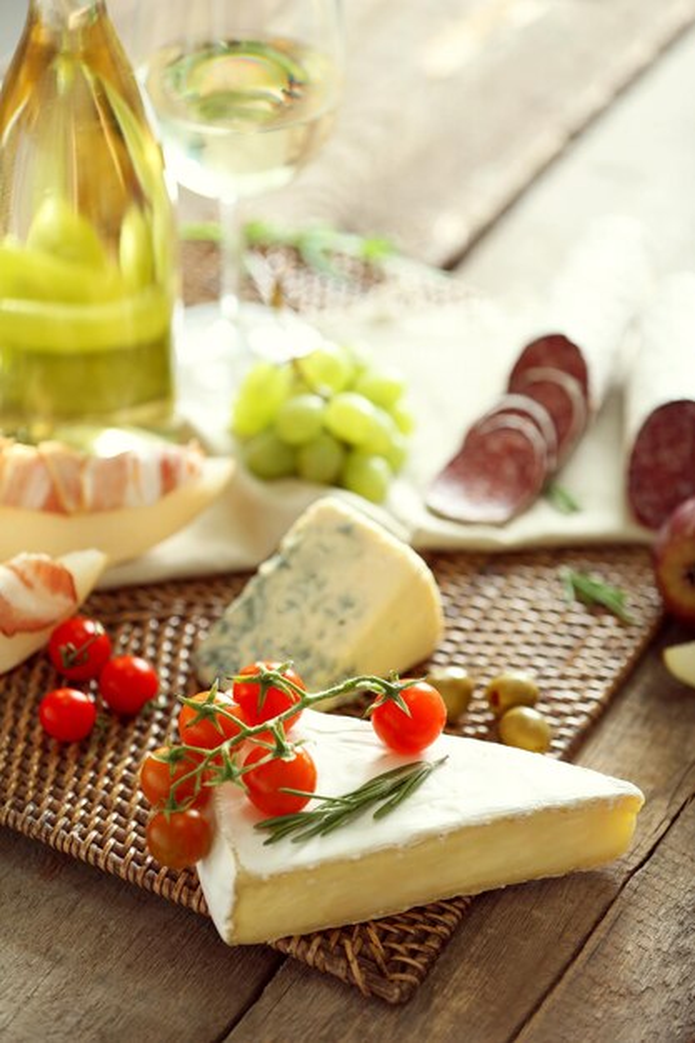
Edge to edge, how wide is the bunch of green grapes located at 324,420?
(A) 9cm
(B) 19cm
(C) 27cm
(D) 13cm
A
